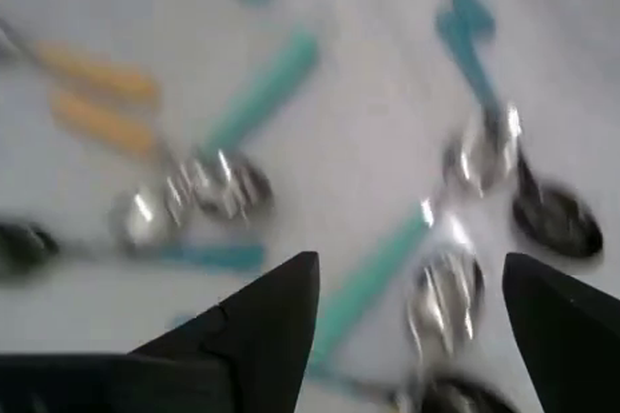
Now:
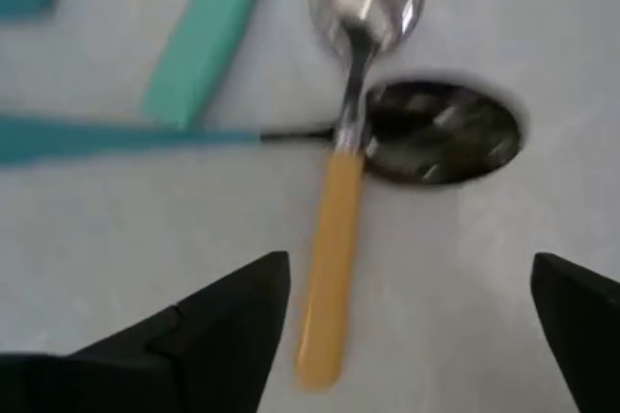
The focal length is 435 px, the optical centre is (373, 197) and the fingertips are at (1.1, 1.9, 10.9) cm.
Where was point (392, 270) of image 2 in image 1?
out of view
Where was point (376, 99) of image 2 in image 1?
[433, 388]
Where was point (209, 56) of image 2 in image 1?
[339, 321]
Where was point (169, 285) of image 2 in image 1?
out of view
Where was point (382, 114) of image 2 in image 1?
[429, 400]
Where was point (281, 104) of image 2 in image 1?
[369, 363]
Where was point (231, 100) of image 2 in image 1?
[345, 349]
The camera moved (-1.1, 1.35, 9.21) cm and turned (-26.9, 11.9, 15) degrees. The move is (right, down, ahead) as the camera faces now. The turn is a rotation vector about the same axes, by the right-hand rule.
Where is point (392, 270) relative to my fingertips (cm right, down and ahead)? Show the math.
In image 1: out of view, so can't triangulate
Depth by eye ≈ 18.1 cm
Right of the camera = (x - centre x) · depth / focal length = (392 - 373) · 18.1 / 435 = 0.8 cm
Down from the camera = (y - centre y) · depth / focal length = (270 - 197) · 18.1 / 435 = 3.0 cm
From the fingertips = (right, down, depth) - fingertips = (0.8, 3.0, 18.1) - (1.1, 1.9, 10.9) = (-0.3, 1.1, 7.2) cm
Between the fingers? no
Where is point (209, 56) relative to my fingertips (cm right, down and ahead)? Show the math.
In image 1: (339, 321)
Lens distortion: small
Without the rotation = (339, 321) rotated by (26.9, -11.9, -15) degrees = (254, 132)
Disparity in y = 132 - 56 = 76 px
Pixels from centre = 132 - 197 = -65 px
Depth = (focal length · move down - pixels from centre · move ahead) / disparity = (435 · 1.35 - (-65) · 9.21) / 76 = (587.25 - (-598.65)) / 76 = 1185.9 / 76 = 15.6 cm
Right of the camera = (x - centre x) · depth / focal length = (209 - 373) · 15.6 / 435 = -5.9 cm
Down from the camera = (y - centre y) · depth / focal length = (56 - 197) · 15.6 / 435 = -5.1 cm
From the fingertips = (right, down, depth) - fingertips = (-5.9, -5.1, 15.6) - (1.1, 1.9, 10.9) = (-7.0, -7.0, 4.7) cm
Between the fingers? no
